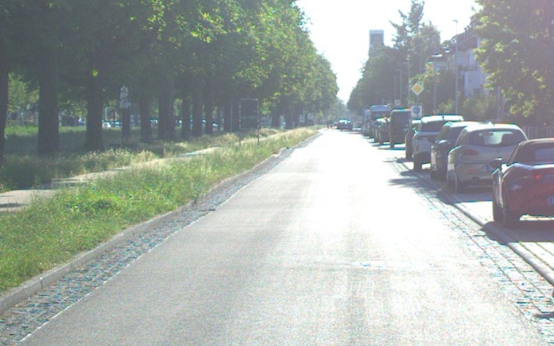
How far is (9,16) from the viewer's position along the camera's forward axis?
45080mm

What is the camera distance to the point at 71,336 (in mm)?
14603

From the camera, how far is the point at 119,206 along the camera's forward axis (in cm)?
2971

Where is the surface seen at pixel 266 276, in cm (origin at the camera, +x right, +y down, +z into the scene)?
(-11, 100, 1946)

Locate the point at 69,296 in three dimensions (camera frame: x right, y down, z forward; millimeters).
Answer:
(-1871, 1105, 18165)

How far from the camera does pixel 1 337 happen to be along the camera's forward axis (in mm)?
14817

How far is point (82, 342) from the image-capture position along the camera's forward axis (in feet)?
46.9

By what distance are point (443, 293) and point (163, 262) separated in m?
4.47

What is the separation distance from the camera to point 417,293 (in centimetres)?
1777

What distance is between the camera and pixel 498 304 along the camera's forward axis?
668 inches

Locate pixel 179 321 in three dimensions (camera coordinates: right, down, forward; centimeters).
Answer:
(-75, 114, 1553)

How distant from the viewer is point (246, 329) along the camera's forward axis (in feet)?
48.7

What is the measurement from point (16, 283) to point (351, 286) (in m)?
3.01

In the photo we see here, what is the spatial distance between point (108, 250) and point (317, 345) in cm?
915

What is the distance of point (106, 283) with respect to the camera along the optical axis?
63.3ft
